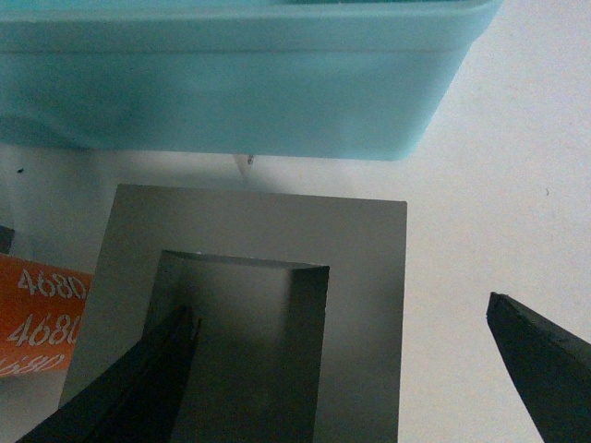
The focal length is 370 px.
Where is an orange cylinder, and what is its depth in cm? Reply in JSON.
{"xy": [42, 295], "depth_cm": 13.6}
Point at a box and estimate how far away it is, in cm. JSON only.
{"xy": [273, 77], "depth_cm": 12.0}
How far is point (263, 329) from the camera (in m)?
0.106
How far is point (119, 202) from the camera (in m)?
0.114
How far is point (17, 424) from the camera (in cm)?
17.9
